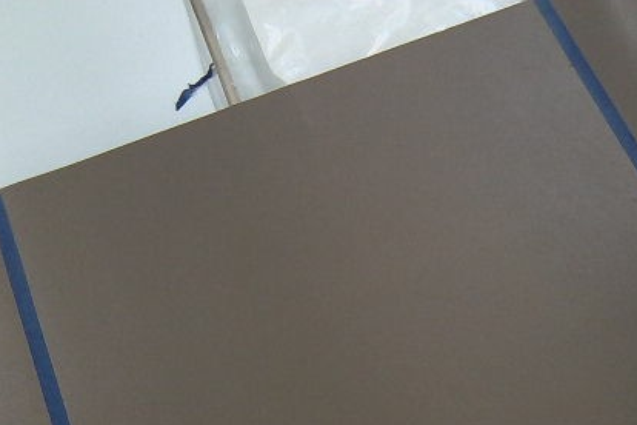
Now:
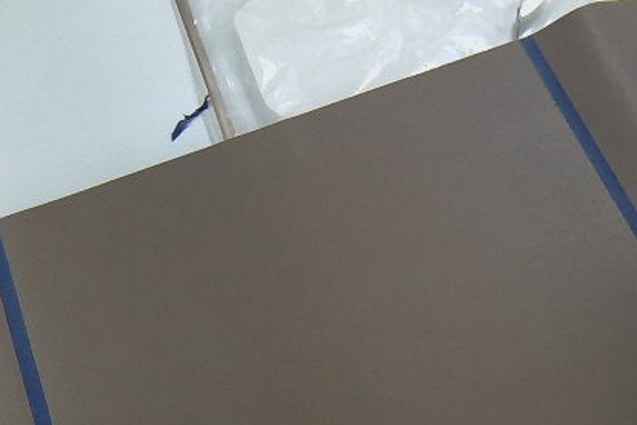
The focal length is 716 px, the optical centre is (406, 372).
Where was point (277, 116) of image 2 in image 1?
[283, 81]
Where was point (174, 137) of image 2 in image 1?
[179, 107]
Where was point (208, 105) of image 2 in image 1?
[213, 73]
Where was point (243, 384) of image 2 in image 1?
[256, 353]
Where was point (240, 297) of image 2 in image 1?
[251, 266]
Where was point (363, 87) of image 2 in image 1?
[371, 51]
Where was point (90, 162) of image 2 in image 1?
[92, 133]
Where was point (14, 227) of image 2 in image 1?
[18, 197]
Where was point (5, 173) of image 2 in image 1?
[6, 145]
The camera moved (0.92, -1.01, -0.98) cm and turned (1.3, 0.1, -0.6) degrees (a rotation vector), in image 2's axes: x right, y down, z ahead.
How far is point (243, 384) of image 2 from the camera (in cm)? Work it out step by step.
Match in image 1: (256, 353)
Lens distortion: small
Without the rotation = (256, 353) rotated by (-1.3, -0.1, 0.6) degrees = (255, 368)
Disparity in y = 368 − 384 = -16 px
Pixels from centre = 368 − 372 = -4 px
Depth = (focal length × move down − pixels from centre × move ahead) / disparity = (716 × (-1.01) − (-4) × (-0.98)) / (-16) = (-723.16 − 3.92) / (-16) = -727.08 / (-16) = 45.4 cm
